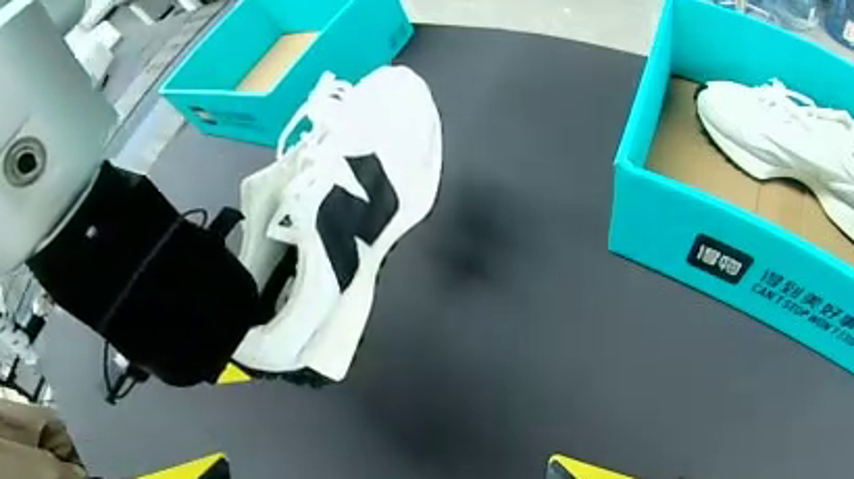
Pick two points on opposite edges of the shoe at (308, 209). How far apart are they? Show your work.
Real size ≈ 12.1 cm
Endpoints: (249, 179), (388, 250)
Size in pixels = √((388 - 249)² + (250 - 179)²) = 156 px
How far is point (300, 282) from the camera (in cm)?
29.6
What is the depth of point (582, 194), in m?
0.443
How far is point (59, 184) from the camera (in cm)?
11.7
